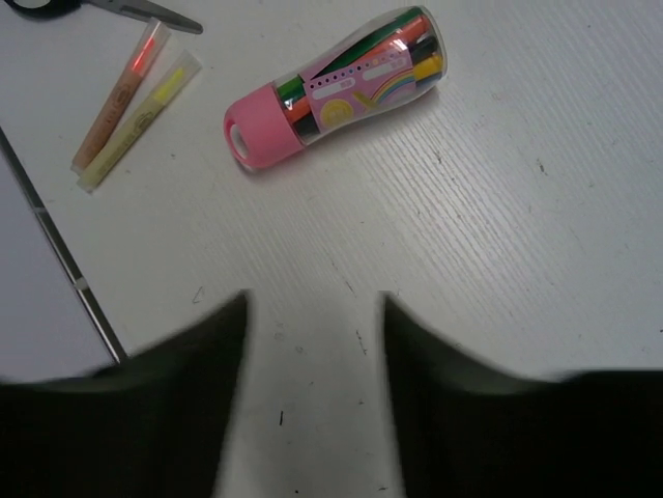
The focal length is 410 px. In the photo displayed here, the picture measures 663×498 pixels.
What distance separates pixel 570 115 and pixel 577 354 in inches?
5.64

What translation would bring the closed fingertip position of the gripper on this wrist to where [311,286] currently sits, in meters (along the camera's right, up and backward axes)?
(-0.007, -0.004, -0.112)

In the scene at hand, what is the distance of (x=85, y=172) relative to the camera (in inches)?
10.90

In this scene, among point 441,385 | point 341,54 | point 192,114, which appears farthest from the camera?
point 192,114

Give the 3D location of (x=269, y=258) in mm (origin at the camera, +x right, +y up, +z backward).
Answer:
(-40, -2, -265)

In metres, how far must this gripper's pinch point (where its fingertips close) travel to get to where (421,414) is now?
0.068

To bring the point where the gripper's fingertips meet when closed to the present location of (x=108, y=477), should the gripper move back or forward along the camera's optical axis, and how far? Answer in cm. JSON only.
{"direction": "back", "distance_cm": 8.7}

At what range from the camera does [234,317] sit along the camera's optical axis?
12.8cm

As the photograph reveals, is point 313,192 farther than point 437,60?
Yes

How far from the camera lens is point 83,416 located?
52 millimetres

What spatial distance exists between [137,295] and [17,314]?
0.309 feet

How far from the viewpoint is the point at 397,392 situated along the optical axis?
11.9 centimetres

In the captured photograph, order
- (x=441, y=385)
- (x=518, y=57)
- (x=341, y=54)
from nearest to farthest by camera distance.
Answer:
(x=441, y=385) < (x=341, y=54) < (x=518, y=57)

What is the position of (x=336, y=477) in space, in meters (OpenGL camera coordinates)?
(0.003, -0.141, -0.256)

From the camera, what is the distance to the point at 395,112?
0.258 metres

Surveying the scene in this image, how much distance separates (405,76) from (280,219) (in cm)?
11.4

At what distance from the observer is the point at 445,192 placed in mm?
252

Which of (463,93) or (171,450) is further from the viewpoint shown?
(463,93)

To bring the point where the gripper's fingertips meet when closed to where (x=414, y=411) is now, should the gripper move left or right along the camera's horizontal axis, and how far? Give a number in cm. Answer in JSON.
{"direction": "right", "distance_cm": 2.6}

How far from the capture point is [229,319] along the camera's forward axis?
12.3 centimetres

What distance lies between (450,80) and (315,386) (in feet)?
0.693

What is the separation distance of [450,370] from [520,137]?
0.213 meters

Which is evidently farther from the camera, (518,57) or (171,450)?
(518,57)

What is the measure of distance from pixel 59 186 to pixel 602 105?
0.363 m

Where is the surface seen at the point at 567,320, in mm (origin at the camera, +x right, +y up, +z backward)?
(140, -39, -240)

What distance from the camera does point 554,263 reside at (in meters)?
0.242

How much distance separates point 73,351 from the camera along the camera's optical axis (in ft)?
0.922
